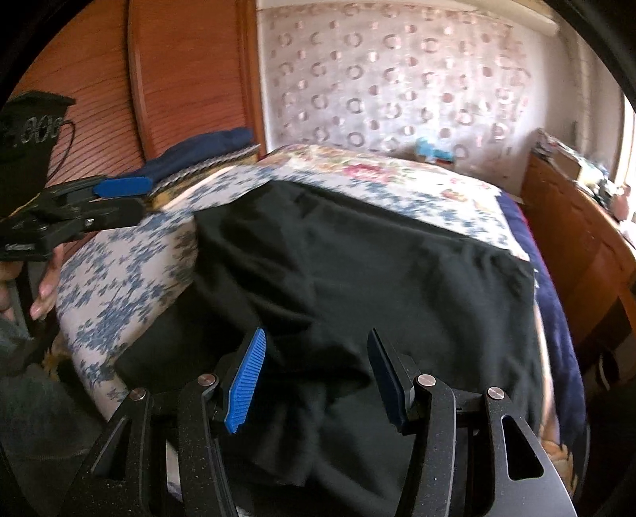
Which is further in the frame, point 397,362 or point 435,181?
point 435,181

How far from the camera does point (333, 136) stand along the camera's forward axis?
1942 mm

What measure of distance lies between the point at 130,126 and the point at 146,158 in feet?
0.478

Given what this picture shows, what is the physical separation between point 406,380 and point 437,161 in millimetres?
1962

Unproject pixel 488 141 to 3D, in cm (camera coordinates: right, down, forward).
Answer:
(139.0, -105.8, 144.1)

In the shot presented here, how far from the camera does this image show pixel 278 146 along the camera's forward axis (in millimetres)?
2181

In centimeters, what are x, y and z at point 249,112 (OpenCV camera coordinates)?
(-36.7, -87.0, 111.0)

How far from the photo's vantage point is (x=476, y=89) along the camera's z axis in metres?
1.194

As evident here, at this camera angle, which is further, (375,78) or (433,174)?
(375,78)

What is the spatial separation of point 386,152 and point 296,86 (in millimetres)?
990

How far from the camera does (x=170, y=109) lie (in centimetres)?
67.9

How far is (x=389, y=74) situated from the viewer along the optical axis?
140.2 cm

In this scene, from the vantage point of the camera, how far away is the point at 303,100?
1.792m

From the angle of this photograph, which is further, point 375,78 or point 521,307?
point 375,78

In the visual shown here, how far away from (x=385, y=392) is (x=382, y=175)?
1261 mm

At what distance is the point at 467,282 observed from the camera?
0.199 m

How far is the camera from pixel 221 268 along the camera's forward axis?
0.188 metres

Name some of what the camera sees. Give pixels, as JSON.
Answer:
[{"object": "bed", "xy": [131, 271]}, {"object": "black knit garment", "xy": [358, 271]}]
